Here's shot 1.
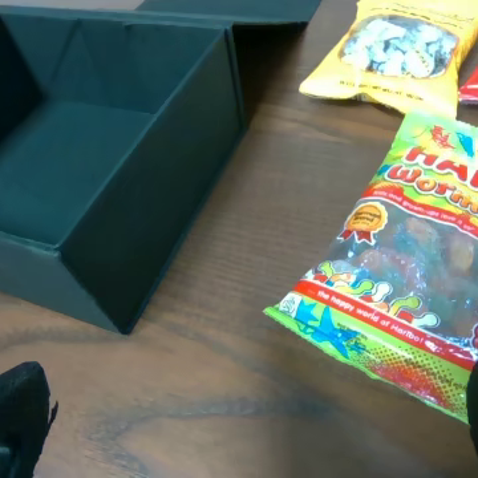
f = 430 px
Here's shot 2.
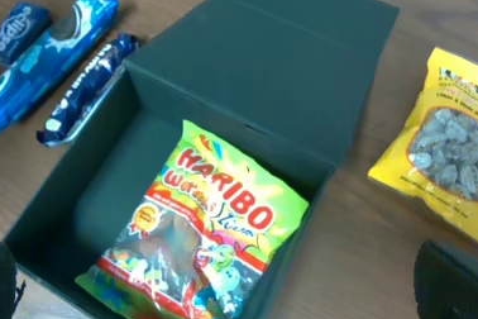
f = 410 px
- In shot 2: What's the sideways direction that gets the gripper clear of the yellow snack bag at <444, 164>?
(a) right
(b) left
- b
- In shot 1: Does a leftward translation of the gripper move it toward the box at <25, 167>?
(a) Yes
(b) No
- a
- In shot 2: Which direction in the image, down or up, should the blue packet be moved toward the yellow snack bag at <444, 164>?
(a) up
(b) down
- b
